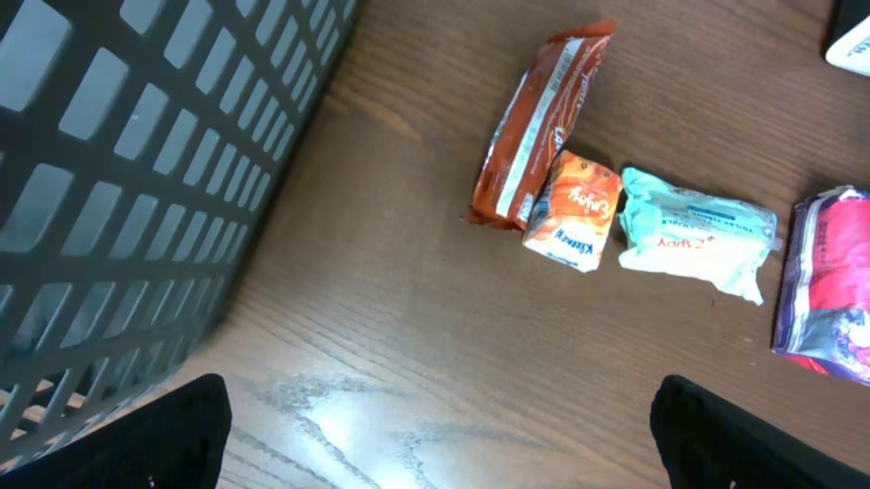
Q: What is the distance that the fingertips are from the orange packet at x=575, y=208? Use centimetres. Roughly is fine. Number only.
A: 24
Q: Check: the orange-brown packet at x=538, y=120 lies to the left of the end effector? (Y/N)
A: N
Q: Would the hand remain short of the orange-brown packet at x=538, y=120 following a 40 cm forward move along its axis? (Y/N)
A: N
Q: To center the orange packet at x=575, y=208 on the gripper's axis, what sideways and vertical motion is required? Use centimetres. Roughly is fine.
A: 10 to the right and 4 down
